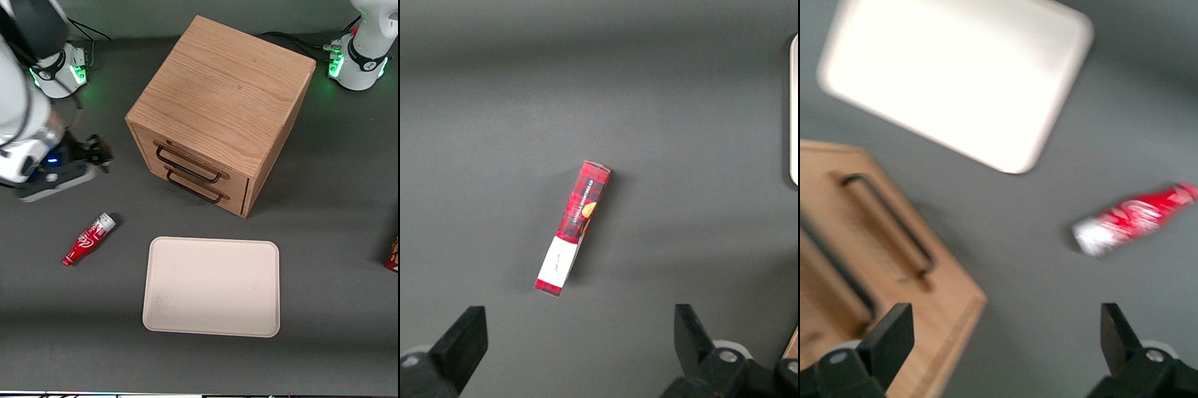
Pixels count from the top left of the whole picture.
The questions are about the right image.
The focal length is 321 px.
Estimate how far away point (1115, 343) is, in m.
0.12
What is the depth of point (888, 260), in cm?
38.6
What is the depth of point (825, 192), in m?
0.37
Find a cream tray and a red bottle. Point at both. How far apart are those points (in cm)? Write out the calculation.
Cream tray: pixel (958, 79), depth ≈ 51.2 cm
Red bottle: pixel (1136, 217), depth ≈ 49.6 cm
Gap across the image ≈ 35.6 cm
Depth gap = 51.2 - 49.6 = 1.6 cm
Distance = sqrt(gap across the image^2 + depth gap^2) = sqrt(35.6^2 + 1.6^2) = 35.6 cm
